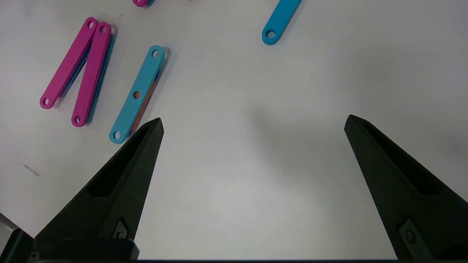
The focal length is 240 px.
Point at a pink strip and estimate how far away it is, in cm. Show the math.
Position in the image: (82, 42)
Edges: (43, 108), (95, 19)
Apparent span = sqrt((95 - 43)^2 + (108 - 19)^2) = 103 px
Physical span ≈ 12.9 cm
Distance from the camera = focal length * physical span / apparent span = 240 * 12.9 / 103 = 30.1 cm
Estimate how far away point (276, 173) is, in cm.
22.9
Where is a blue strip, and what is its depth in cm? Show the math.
Position in the image: (151, 63)
Edges: (115, 143), (160, 46)
Apparent span = sqrt((160 - 115)^2 + (143 - 46)^2) = 107 px
Physical span ≈ 11.8 cm
Distance from the camera = focal length * physical span / apparent span = 240 * 11.8 / 107 = 26.5 cm
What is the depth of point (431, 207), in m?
0.070
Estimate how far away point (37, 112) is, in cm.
31.5
